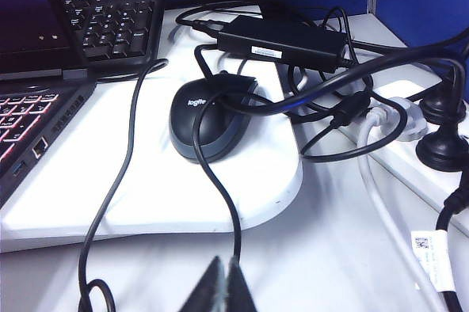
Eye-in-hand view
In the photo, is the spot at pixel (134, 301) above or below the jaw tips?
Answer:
The spot at pixel (134, 301) appears below the jaw tips in the photo.
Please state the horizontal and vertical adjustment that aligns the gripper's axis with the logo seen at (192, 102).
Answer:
It's 0.041m left and 0.042m down in the gripper's frame.
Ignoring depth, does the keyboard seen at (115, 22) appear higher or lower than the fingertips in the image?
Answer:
The keyboard seen at (115, 22) is higher in the image.
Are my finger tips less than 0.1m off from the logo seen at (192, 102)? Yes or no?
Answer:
no
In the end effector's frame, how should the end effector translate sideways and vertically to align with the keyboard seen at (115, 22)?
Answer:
Move 0.173m left and 0.047m down.
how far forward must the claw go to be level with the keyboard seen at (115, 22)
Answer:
The keyboard seen at (115, 22): 0.374m.
